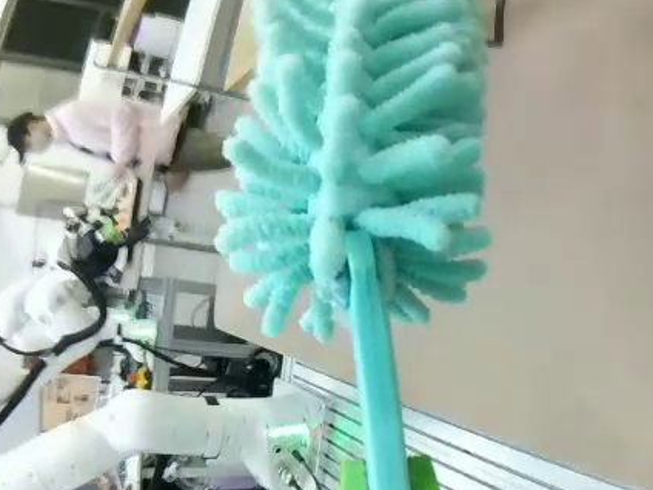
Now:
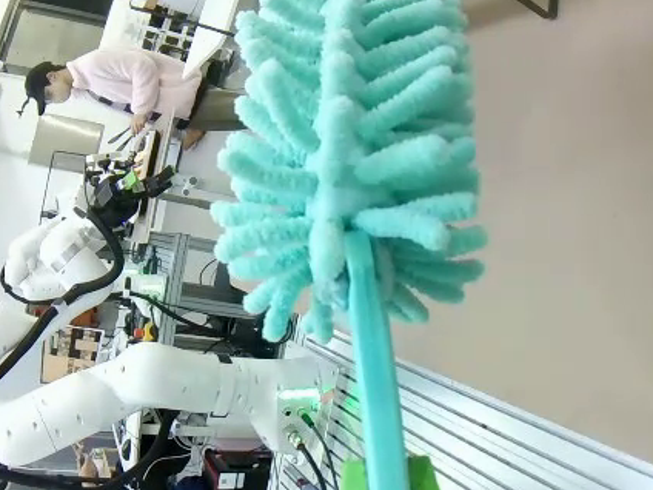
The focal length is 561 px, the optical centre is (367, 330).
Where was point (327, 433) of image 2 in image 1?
[318, 468]
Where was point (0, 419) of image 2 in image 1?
out of view
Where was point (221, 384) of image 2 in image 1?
[209, 426]
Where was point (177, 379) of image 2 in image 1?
[166, 425]
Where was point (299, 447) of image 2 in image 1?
[291, 483]
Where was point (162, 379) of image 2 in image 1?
[151, 426]
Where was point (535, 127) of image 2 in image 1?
[494, 153]
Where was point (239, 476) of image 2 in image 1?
out of view
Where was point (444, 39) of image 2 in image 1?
moved
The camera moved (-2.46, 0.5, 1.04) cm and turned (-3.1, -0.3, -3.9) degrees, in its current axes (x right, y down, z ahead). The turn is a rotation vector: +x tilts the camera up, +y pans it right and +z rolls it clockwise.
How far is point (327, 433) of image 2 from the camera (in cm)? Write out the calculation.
Same point in image 1: (318, 468)
Lens distortion: small
Without the rotation = (318, 468) rotated by (3.1, 0.3, 3.9) degrees = (313, 433)
Parallax in x = 313 - 327 = -14 px
Pixels from centre = 313 - 367 = -54 px
Depth = (focal length · move right - pixels from centre · move ahead) / parallax = (561 · (-2.46) - (-54) · 1.04) / (-14) = (-1380.06 - (-56.16)) / (-14) = -1323.9 / (-14) = 94.6 cm
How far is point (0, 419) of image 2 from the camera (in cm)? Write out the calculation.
Same point in image 1: out of view, so can't triangulate
Depth by eye ≈ 74.8 cm
